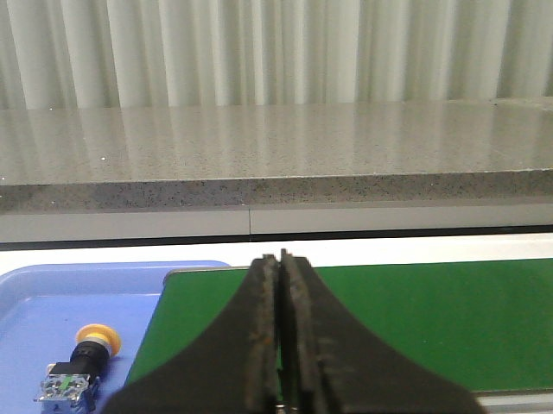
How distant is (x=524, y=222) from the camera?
0.604m

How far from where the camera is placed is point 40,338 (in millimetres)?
417

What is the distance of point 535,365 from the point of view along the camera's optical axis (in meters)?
0.276

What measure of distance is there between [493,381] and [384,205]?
338mm

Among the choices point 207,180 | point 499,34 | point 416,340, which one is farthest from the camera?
point 499,34

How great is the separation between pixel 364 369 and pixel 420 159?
1.950 feet

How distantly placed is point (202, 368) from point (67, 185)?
566 millimetres

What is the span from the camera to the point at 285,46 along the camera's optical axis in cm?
104.4

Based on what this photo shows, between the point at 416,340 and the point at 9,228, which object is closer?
the point at 416,340

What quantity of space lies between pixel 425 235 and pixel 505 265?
0.701ft

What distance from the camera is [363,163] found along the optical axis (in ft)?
2.010

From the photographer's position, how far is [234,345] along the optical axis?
75 millimetres

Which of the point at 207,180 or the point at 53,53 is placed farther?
the point at 53,53

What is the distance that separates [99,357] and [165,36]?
871 mm

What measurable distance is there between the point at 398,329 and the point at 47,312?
1.189 ft

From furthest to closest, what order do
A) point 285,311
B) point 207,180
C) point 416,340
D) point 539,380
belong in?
point 207,180 > point 416,340 > point 539,380 > point 285,311

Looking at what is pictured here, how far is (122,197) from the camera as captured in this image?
0.575 metres

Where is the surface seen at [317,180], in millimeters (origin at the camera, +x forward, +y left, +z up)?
(568, -54, 10)

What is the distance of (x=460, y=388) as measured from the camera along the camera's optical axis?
6.1 cm

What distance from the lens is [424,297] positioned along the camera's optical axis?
350mm

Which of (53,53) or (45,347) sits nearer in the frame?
(45,347)

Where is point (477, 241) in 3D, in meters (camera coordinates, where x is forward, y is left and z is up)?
(0.582, -0.273, -0.074)

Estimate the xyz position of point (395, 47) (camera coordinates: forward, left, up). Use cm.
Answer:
(103.4, -28.6, 34.2)
